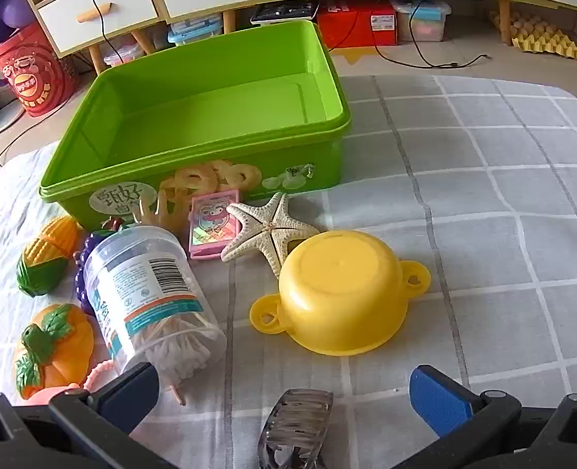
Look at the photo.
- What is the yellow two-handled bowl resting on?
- It is resting upside down on the grey checked cloth.
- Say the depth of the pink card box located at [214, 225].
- The pink card box located at [214, 225] sits about 272mm away.
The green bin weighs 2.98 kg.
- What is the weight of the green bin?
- 2.98 kg
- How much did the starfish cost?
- The photo doesn't show what the starfish cost, so I can't tell.
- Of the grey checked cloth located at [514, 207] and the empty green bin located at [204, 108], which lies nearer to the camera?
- That's the grey checked cloth.
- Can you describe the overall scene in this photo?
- A mix of small household items and toy-like objects is laid out on a cloth with a line pattern, in front of a large open container. Dark gripper parts show along the bottom edge, and furniture legs, storage boxes and cables are visible in the background.
